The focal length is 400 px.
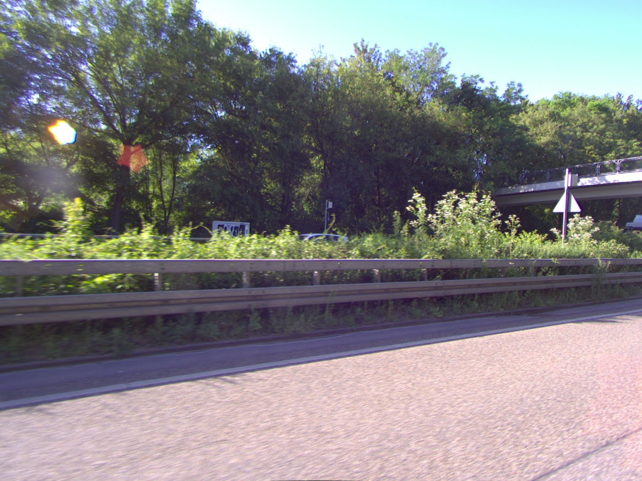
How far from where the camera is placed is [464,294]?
8.82 meters

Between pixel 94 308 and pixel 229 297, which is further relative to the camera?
pixel 229 297

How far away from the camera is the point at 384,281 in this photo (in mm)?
7419

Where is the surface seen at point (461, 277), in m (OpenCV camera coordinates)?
(3.02, 0.78, 8.53)

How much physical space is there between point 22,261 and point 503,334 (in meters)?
6.99

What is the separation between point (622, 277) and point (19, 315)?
49.8 ft

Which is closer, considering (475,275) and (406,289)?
(406,289)

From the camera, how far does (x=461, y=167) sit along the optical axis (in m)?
35.6

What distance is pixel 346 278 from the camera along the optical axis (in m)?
7.70

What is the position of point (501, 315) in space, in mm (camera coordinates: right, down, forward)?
(3782, 1513, 8296)

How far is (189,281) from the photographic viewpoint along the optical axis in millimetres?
6224

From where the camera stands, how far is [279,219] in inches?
1140

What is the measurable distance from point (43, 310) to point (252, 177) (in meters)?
20.2

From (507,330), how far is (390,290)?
6.86ft

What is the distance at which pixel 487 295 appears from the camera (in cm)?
913

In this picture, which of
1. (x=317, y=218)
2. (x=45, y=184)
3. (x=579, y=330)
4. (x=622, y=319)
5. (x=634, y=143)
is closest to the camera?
(x=579, y=330)

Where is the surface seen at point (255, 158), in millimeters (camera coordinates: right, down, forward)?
(-4755, -5688, 28602)

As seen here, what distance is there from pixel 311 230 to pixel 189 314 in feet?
75.7

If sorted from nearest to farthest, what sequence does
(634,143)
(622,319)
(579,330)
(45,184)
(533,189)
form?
(579,330) → (622,319) → (45,184) → (533,189) → (634,143)

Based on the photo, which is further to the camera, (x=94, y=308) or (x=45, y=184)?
(x=45, y=184)

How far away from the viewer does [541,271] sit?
11.1m

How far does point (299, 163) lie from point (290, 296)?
70.1 ft

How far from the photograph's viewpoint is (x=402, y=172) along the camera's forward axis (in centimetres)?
2903
